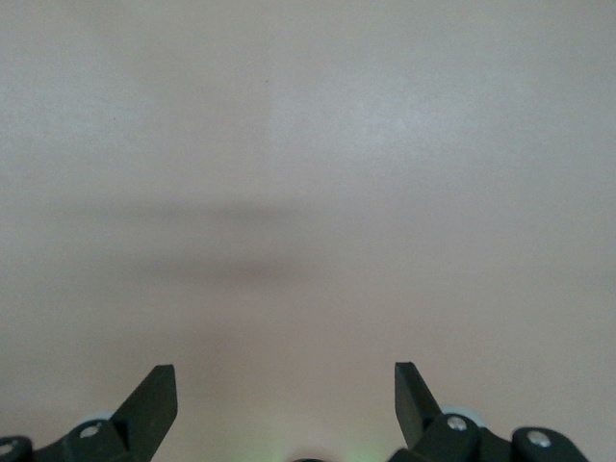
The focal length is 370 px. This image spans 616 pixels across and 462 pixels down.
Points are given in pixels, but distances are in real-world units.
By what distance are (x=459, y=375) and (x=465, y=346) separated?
0.185 ft

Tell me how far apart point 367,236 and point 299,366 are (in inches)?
10.32

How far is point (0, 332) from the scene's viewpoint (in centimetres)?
66.1

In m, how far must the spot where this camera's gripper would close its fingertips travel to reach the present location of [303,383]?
0.547

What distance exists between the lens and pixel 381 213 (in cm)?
60.1

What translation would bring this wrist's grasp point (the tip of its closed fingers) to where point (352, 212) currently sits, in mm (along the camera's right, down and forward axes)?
(79, -92, 438)

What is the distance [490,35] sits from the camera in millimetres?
540

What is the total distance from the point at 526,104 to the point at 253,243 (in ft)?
1.559

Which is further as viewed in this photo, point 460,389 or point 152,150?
point 460,389

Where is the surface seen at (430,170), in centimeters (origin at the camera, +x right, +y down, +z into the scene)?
(18.9, -9.7, 58.4)

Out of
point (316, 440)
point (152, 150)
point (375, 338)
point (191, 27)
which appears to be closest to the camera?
point (191, 27)

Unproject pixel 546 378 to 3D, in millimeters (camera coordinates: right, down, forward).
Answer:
(416, 258, 651)

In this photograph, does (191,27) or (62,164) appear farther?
(62,164)

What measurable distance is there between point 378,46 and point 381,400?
0.594 metres

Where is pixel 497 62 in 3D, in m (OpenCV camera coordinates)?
(0.277, -0.253, 0.547)

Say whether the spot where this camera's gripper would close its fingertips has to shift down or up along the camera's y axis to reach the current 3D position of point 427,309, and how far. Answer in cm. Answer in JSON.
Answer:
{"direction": "down", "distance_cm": 7.1}

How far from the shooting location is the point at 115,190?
1.987 ft

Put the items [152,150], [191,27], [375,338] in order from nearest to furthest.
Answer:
[191,27]
[152,150]
[375,338]

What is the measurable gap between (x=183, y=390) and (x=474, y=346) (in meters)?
0.526

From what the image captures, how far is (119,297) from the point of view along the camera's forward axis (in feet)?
2.109

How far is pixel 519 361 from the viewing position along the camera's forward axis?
25.44 inches

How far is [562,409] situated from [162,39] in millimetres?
916

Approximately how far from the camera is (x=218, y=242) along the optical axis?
2.032 feet

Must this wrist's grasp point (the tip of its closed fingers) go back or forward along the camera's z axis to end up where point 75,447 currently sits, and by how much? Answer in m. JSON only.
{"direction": "back", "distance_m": 0.066}

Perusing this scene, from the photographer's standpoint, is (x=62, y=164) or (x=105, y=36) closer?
(x=105, y=36)

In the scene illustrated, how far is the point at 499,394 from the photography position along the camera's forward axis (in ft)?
2.166

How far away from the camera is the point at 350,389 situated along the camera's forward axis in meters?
0.668
